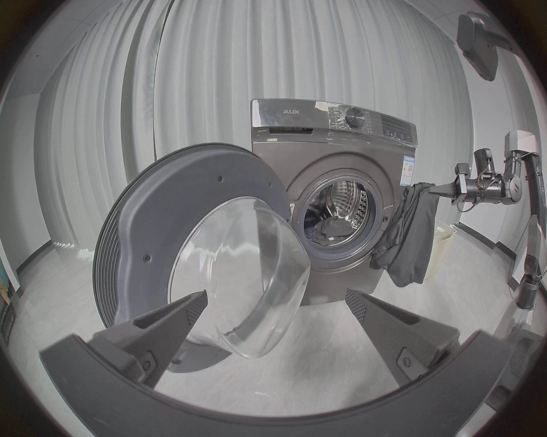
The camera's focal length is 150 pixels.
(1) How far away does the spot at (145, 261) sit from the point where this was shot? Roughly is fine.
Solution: around 12 centimetres
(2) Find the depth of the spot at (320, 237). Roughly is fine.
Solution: around 63 centimetres
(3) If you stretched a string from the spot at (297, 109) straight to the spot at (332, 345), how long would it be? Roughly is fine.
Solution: around 85 centimetres
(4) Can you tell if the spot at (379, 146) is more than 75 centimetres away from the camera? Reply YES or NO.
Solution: NO
